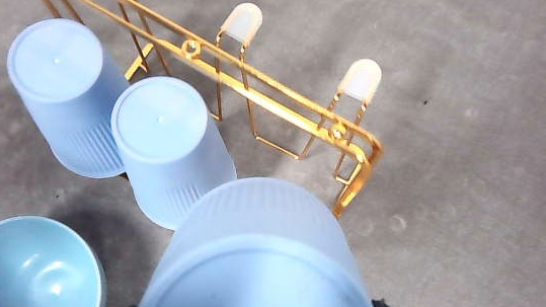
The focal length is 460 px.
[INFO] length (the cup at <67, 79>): 117 millimetres
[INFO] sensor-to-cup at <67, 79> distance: 276 millimetres
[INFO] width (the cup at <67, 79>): 67 millimetres
